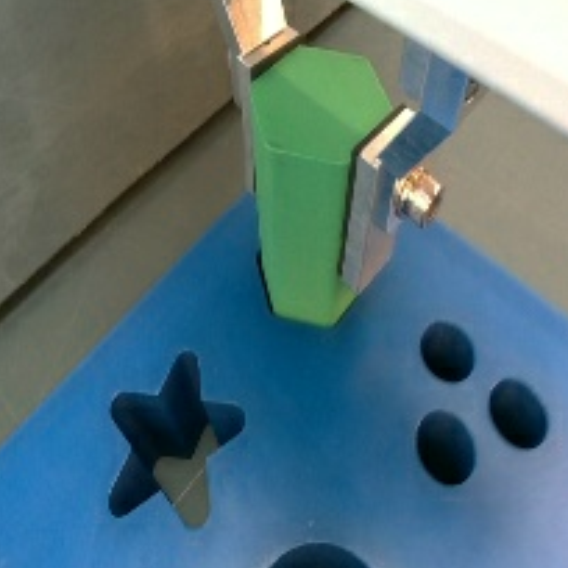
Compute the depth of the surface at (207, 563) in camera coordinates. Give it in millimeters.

125 mm

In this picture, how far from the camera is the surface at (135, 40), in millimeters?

253 mm

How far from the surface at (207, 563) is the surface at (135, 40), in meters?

0.219 m

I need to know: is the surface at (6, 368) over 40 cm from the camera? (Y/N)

N

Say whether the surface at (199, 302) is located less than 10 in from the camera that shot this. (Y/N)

Y

